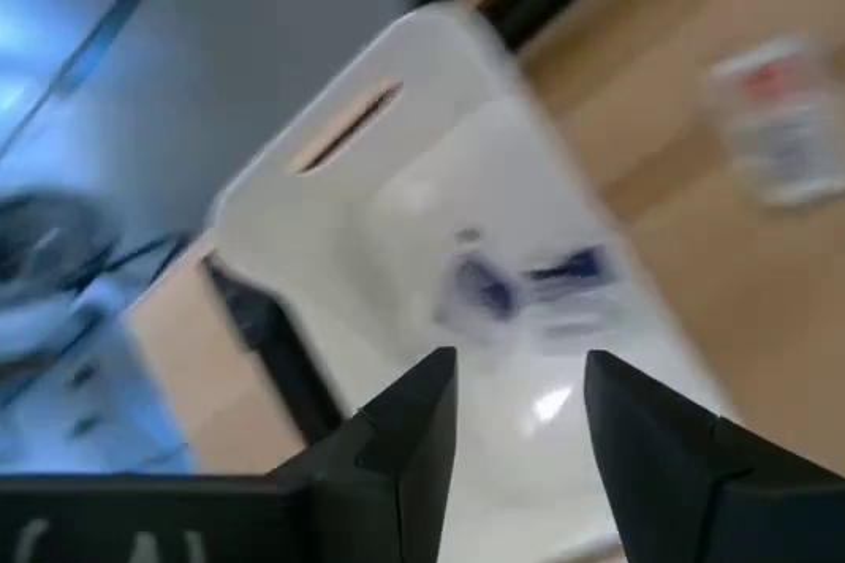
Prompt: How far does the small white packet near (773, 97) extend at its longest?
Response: It's 62 mm long.

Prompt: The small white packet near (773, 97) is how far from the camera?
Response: Around 197 mm.

